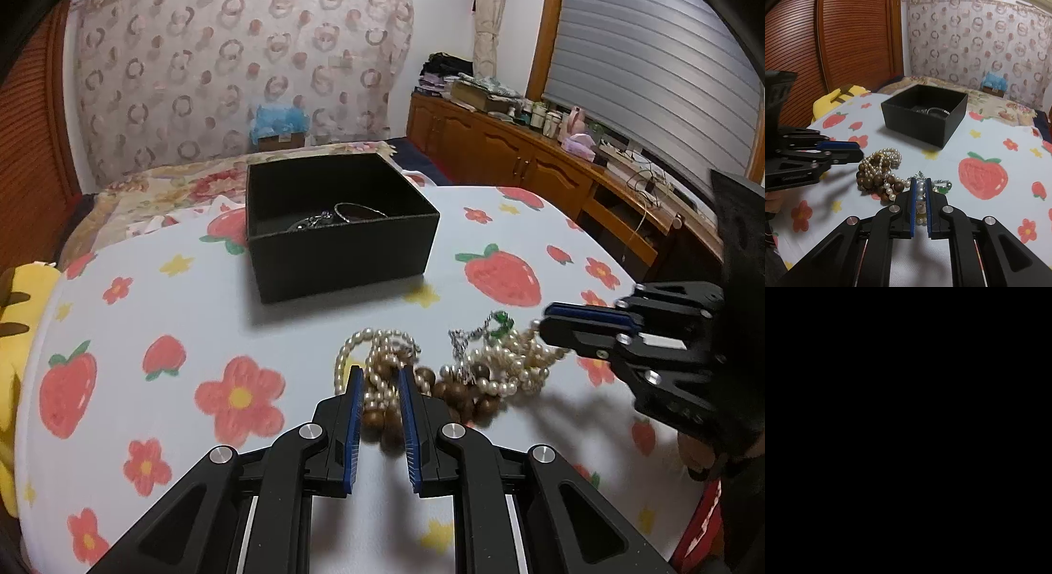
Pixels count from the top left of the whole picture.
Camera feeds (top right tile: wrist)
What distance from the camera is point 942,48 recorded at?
64.98 inches

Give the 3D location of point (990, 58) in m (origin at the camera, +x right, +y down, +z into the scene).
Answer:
(1.101, -1.210, 1.375)

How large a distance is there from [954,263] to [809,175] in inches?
5.04

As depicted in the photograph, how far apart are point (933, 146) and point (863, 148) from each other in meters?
0.126

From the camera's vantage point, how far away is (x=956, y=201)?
0.490ft

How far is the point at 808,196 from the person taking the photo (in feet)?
0.549

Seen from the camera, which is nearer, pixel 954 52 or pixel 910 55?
pixel 954 52

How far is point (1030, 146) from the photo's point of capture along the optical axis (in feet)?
0.647

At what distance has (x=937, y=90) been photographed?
0.959 ft

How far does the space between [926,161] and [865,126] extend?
171 mm

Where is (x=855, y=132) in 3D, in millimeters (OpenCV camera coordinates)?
(-117, -26, 284)

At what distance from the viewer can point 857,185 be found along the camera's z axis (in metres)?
0.182

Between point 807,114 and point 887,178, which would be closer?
point 887,178

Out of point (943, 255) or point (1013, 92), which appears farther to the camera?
point (1013, 92)

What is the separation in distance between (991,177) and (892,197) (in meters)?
0.139

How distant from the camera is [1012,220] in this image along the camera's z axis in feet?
0.366

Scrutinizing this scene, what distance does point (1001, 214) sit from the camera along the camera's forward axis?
122mm
